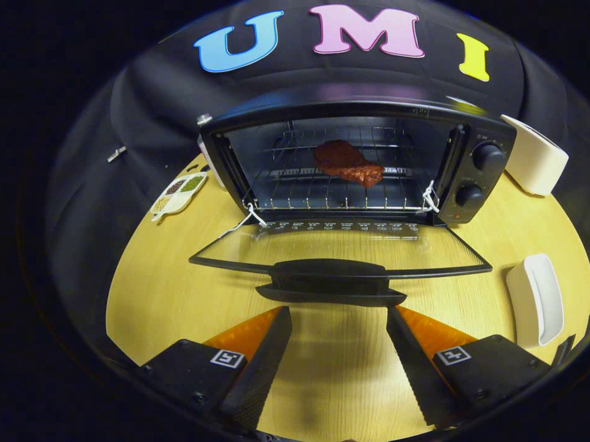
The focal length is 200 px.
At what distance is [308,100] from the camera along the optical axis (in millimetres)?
159

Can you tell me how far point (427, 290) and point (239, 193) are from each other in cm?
27.7

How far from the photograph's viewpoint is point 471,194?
6.46 inches

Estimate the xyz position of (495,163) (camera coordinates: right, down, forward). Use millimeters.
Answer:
(203, -76, 122)

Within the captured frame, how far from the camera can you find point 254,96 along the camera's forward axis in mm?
556

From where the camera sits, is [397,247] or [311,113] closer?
[311,113]

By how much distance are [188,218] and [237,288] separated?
9.50 inches

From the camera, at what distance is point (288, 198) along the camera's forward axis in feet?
1.04

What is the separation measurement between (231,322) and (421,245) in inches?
10.56

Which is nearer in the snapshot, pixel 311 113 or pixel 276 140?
pixel 311 113

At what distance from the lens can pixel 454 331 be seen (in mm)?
71

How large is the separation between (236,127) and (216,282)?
22.6 cm

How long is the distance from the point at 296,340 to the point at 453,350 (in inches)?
6.59

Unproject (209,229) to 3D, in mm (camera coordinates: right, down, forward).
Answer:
(-157, 17, 346)

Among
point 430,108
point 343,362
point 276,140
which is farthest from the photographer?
point 276,140

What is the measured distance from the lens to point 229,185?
0.856 feet

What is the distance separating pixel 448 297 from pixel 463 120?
222 millimetres

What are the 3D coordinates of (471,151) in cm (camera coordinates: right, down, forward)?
(17.3, -8.7, 13.3)

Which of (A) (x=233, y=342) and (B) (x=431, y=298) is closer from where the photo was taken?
(A) (x=233, y=342)

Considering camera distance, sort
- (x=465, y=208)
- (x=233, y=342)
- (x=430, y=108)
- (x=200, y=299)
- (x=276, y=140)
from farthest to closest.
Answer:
(x=276, y=140) → (x=200, y=299) → (x=465, y=208) → (x=430, y=108) → (x=233, y=342)

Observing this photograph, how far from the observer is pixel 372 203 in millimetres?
271

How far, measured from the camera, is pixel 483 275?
16.0 centimetres

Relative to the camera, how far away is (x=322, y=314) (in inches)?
7.72
